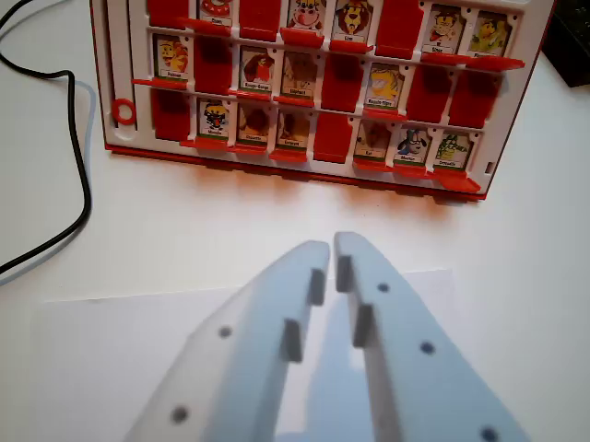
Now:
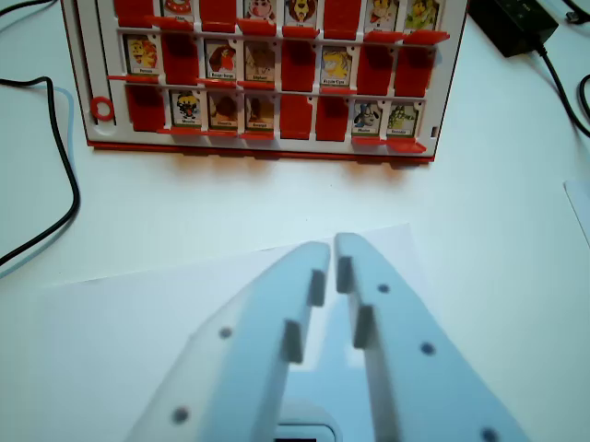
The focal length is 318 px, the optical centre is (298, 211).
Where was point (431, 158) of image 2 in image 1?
[483, 196]
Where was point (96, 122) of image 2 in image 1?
[116, 126]
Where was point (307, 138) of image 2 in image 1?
[343, 162]
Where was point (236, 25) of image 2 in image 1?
[278, 33]
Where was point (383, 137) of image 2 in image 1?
[430, 168]
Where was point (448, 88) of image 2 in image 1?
[512, 121]
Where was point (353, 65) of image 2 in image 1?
[405, 87]
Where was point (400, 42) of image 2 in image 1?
[462, 66]
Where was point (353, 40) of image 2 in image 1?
[408, 58]
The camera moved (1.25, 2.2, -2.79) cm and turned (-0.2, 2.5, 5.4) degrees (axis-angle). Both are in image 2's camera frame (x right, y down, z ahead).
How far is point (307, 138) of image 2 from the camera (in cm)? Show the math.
In image 1: (343, 162)
Lens distortion: small
Without the rotation = (343, 162) rotated by (0.2, -2.5, -5.4) degrees = (324, 158)
Disparity in y = 158 − 138 = 20 px
Pixels from centre = 158 − 211 = -53 px
Depth = (focal length × move down − pixels from centre × move ahead) / disparity = (318 × 2.2 − (-53) × (-2.79)) / 20 = (699.6 − 147.87) / 20 = 551.73 / 20 = 27.6 cm
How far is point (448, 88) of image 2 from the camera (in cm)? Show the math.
In image 1: (512, 121)
Lens distortion: small
Without the rotation = (512, 121) rotated by (0.2, -2.5, -5.4) degrees = (484, 104)
Disparity in x = 484 − 448 = 36 px
Pixels from centre = 484 − 298 = 186 px
Depth = (focal length × move right − pixels from centre × move ahead) / disparity = (318 × 1.25 − 186 × (-2.79)) / 36 = (397.5 − (-518.94)) / 36 = 916.44 / 36 = 25.5 cm
